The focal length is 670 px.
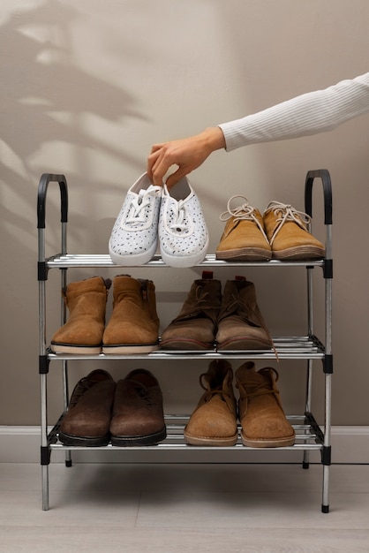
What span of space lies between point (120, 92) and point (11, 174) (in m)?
0.42

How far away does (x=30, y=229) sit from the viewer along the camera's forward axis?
209cm

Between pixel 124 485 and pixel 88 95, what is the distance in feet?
3.84

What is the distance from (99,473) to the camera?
6.63 feet

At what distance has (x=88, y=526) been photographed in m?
1.66

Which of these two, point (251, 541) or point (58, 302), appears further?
point (58, 302)

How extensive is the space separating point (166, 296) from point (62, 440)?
0.57 m

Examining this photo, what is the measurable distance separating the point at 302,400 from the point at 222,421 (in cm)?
51

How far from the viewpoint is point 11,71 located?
2039mm

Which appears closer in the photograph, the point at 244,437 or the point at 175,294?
the point at 244,437

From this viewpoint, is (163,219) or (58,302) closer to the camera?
(163,219)

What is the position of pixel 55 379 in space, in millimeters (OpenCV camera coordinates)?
(-414, 329, 2133)

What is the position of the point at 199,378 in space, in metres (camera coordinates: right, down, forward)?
(0.04, 0.29, 1.91)

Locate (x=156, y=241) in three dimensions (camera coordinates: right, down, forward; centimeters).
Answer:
(-7, -9, 167)

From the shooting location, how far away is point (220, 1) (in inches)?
79.2

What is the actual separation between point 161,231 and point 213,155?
20.9 inches

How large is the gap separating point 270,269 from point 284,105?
57 cm

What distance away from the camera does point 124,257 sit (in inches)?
63.1

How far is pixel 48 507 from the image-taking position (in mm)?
1761

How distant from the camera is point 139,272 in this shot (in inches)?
82.7

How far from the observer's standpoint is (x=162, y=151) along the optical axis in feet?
5.54
